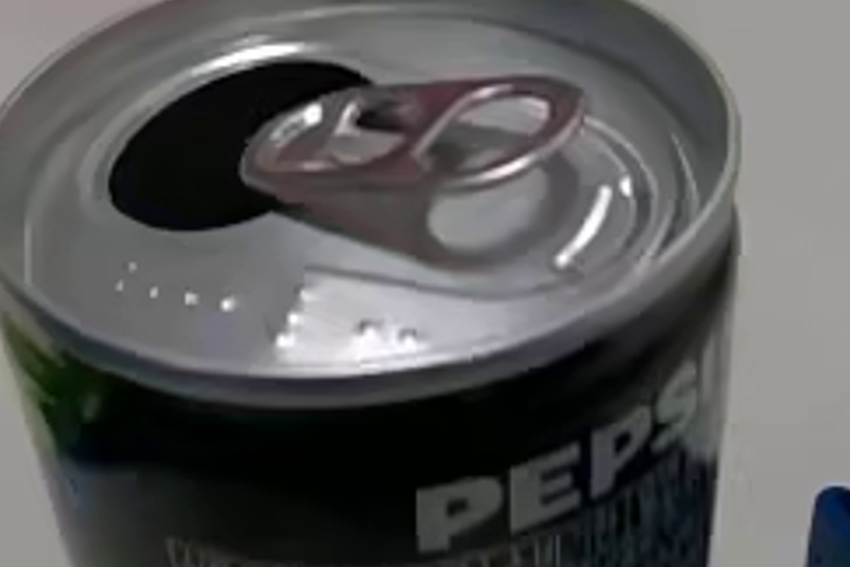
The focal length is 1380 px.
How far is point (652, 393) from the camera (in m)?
0.083
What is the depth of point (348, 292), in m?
0.082
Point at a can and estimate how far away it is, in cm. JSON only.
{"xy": [376, 418], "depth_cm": 7.6}
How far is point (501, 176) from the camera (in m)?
0.091
